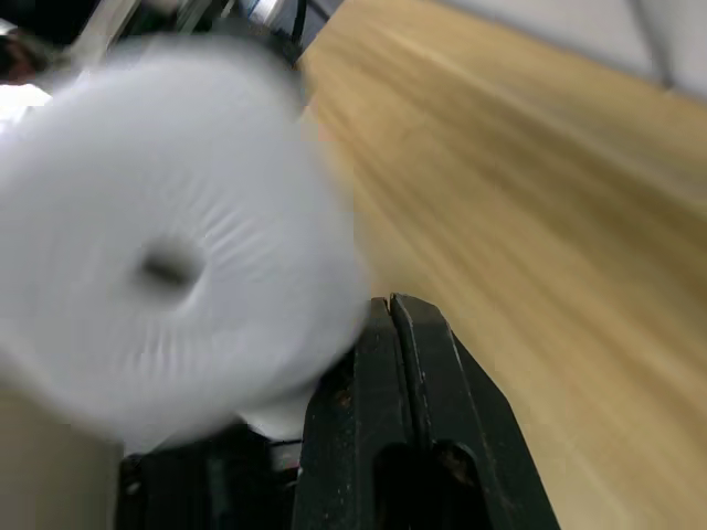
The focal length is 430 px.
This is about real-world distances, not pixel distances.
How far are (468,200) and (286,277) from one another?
0.999 feet

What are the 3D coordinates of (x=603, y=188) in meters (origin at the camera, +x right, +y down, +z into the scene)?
(0.163, -0.050, 0.279)

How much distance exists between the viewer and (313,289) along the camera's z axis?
0.199ft

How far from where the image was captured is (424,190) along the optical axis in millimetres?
376

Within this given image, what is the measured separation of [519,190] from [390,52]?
26.7 centimetres

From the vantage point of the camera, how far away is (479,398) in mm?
63

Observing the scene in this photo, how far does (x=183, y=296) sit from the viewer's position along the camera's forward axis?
0.199 feet

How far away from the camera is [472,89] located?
38.4 centimetres

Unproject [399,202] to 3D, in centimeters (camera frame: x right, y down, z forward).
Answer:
(4.0, -5.6, 39.1)

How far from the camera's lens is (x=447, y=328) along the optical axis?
0.236 ft

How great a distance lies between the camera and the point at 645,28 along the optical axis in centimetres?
25.1

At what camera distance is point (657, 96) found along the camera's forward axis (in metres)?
0.28

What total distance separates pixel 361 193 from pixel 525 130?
0.16 meters

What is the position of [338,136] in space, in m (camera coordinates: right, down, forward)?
(-0.019, -0.147, 0.497)

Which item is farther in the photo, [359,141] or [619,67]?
[359,141]

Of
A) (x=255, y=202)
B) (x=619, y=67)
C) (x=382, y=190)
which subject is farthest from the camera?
(x=382, y=190)

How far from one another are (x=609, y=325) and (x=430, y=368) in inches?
9.41

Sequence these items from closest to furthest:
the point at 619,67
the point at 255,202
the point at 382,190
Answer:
1. the point at 255,202
2. the point at 619,67
3. the point at 382,190

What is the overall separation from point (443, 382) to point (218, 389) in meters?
0.03

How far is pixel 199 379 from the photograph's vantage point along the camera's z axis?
0.06 metres

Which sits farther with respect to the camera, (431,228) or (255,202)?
(431,228)

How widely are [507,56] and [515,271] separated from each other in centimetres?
20.2

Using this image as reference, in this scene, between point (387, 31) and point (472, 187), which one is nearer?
point (472, 187)
